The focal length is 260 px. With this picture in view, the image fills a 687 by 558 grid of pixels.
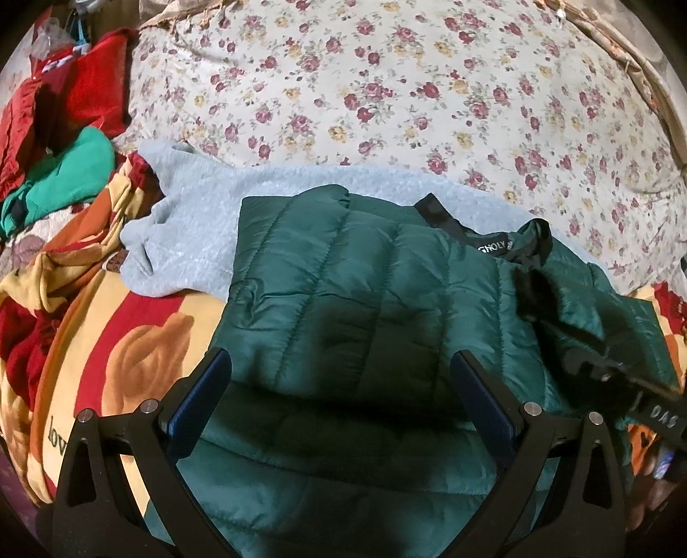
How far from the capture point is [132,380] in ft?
0.528

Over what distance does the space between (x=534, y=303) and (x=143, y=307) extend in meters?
0.373

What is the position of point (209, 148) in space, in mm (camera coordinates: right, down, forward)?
(-207, -211, 346)

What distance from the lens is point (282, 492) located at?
0.362ft

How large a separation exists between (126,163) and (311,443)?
44.1 cm

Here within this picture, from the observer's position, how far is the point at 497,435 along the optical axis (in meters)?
0.064

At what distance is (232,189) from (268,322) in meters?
0.203

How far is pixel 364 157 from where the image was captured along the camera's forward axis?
0.323 meters

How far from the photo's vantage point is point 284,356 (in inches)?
6.22

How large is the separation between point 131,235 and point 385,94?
39.6 cm

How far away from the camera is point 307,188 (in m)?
0.307

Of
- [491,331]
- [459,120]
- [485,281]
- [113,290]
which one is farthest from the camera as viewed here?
[459,120]

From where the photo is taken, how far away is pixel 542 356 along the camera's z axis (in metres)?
0.163

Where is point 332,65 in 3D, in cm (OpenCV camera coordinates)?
(-1.1, -31.8, 29.5)

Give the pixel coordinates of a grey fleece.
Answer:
[189, 241]

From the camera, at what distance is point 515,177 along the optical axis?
298 millimetres

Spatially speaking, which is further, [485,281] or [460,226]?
[460,226]

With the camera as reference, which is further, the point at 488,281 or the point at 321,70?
the point at 321,70
